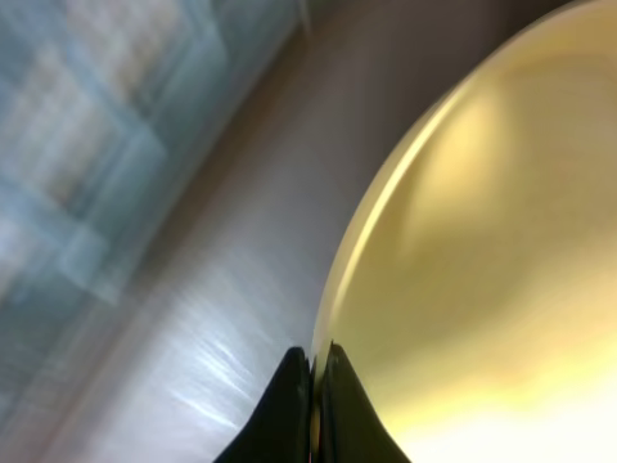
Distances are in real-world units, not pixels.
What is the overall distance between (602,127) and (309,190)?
10.4 centimetres

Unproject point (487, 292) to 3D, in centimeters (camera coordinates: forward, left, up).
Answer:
(12.8, -5.5, -1.9)

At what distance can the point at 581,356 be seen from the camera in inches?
5.48

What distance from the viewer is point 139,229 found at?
0.169 m

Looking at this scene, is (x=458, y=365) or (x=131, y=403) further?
(x=131, y=403)

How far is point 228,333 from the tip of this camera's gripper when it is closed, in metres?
0.091

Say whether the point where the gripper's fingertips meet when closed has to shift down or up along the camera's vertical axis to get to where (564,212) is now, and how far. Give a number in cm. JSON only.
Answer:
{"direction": "up", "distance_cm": 4.1}

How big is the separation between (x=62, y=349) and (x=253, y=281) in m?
0.087

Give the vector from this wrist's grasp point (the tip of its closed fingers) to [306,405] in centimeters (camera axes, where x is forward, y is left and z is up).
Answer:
(-2.6, 0.0, 0.6)

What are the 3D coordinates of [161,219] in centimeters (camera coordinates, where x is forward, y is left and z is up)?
(17.1, 6.0, 0.5)

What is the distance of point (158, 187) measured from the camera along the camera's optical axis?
0.167 m

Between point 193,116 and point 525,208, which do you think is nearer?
point 525,208

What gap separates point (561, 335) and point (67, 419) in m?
0.205

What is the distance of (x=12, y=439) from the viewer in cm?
18.1

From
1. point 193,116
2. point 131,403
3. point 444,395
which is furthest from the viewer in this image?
point 131,403

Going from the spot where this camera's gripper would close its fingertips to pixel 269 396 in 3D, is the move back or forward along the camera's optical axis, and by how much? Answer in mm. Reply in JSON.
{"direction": "back", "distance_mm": 25}

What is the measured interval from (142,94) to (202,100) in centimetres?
2.3

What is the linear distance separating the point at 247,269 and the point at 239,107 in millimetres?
66

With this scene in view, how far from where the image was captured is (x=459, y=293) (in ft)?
0.410

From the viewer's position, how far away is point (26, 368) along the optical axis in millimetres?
175

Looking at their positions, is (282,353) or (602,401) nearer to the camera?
(602,401)

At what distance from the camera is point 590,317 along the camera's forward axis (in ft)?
0.458

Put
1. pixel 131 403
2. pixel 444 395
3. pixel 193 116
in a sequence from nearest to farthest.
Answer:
pixel 444 395 < pixel 193 116 < pixel 131 403

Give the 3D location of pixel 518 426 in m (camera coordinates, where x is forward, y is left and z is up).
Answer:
(0.130, -0.066, -0.061)

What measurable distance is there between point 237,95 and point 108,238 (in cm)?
7.8

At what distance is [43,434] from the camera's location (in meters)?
0.185

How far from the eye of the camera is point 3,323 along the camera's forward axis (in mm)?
171
